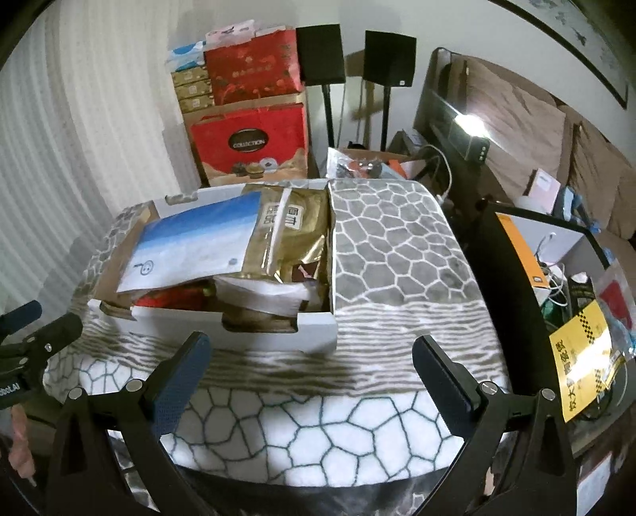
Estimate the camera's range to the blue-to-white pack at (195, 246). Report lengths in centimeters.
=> ~21.5 centimeters
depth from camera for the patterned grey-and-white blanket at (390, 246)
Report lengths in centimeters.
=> ~28.6 centimeters
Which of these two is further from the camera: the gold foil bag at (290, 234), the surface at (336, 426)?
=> The gold foil bag at (290, 234)
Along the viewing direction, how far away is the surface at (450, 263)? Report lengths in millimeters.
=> ~263 millimeters
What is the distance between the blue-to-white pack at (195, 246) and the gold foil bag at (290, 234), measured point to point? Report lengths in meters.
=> ~0.094 meters
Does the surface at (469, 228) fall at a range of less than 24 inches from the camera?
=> Yep
